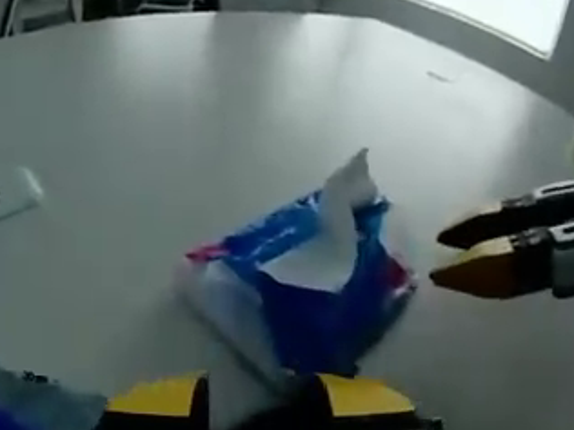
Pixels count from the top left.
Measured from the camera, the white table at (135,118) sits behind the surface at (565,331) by 5.1 inches.
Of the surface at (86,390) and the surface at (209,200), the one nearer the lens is the surface at (86,390).
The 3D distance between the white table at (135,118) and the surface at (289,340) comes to 11.6 inches.
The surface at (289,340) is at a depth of 7.3 inches.
